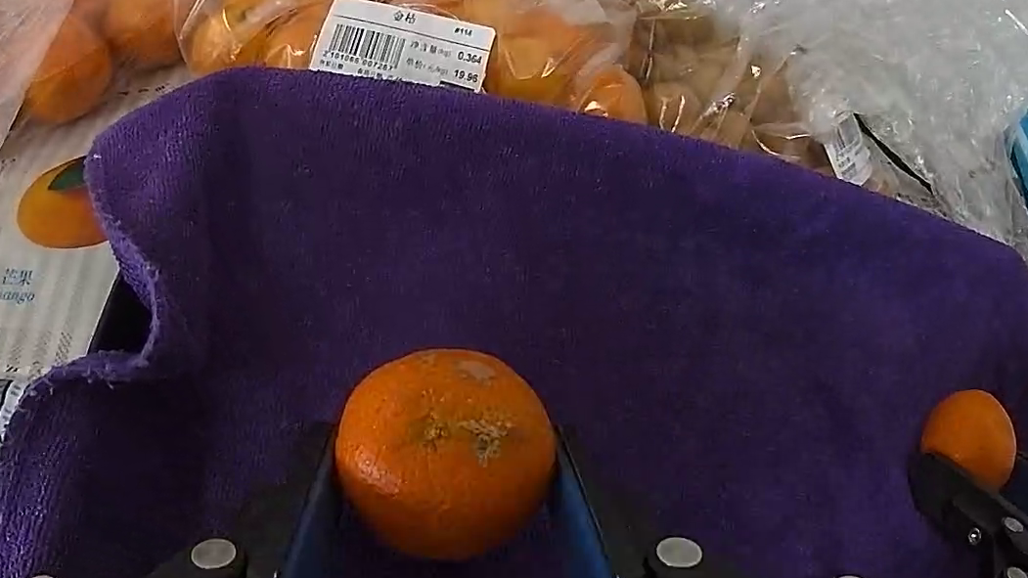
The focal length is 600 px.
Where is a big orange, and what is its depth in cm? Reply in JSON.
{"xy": [445, 443], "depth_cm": 10.0}
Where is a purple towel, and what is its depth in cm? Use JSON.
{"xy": [749, 333], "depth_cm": 16.8}
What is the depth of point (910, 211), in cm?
17.1
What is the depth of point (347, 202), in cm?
15.8
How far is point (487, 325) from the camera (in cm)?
15.7
